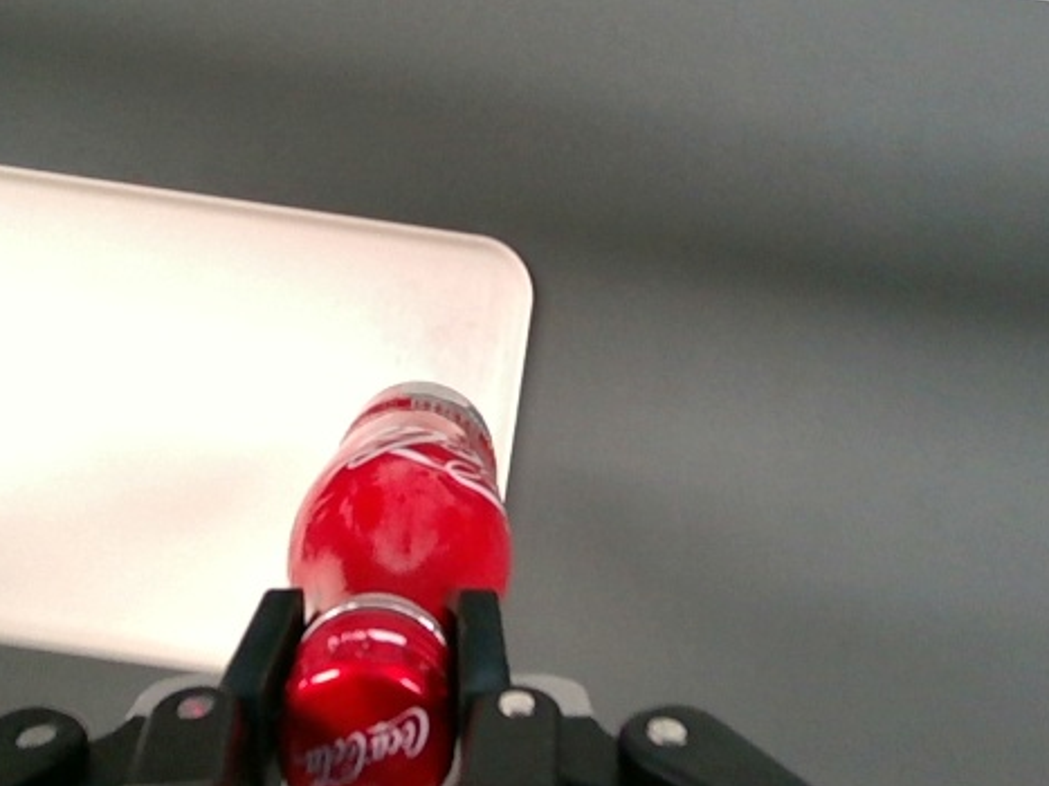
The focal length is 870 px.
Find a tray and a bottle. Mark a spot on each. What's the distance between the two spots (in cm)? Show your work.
Tray: at (77, 434), depth ~ 49.6 cm
Bottle: at (400, 526), depth ~ 16.1 cm
Gap across the image ~ 19.5 cm
Depth gap = 49.6 - 16.1 = 33.5 cm
Distance = sqrt(gap across the image**2 + depth gap**2) = sqrt(19.5**2 + 33.5**2) = 38.8 cm
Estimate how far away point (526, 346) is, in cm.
50.8
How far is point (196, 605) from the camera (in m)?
0.496
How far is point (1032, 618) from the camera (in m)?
0.515
